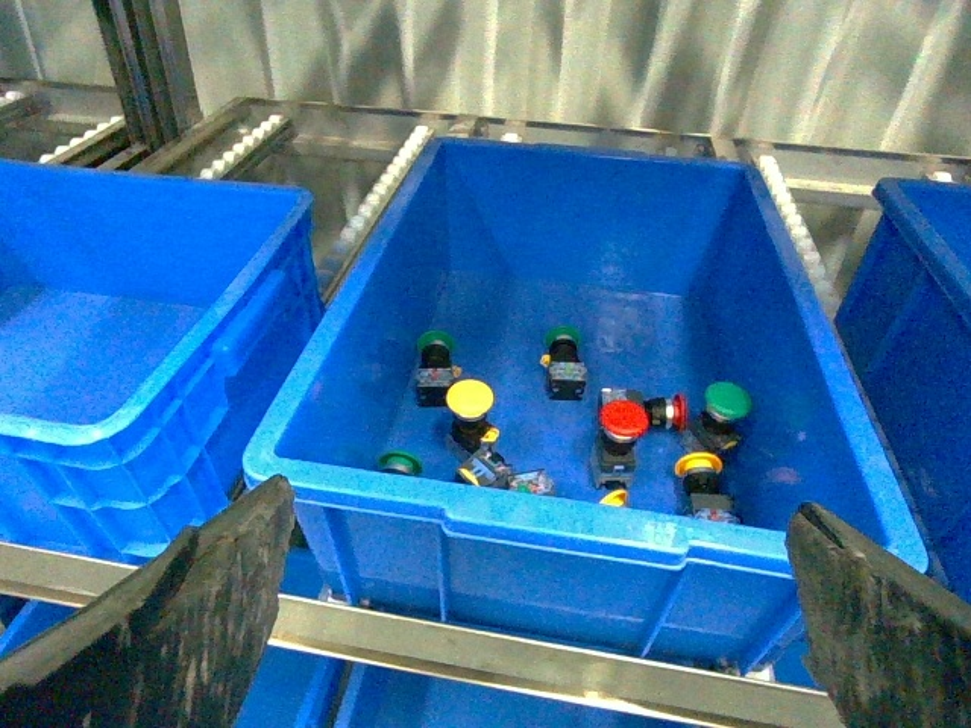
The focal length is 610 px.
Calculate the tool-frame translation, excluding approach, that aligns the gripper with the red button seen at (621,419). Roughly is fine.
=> Move 4 inches right and 9 inches down.
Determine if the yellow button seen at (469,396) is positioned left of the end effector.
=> Yes.
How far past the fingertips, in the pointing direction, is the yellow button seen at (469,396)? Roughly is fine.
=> 15 inches.
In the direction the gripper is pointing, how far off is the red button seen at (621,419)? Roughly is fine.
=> 14 inches.
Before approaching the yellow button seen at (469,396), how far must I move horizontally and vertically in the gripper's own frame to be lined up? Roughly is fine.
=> Left by 1 inch, then down by 9 inches.
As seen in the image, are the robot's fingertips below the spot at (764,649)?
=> No.
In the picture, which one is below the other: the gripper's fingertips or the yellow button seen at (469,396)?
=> The gripper's fingertips appear below the yellow button seen at (469,396) in the picture.
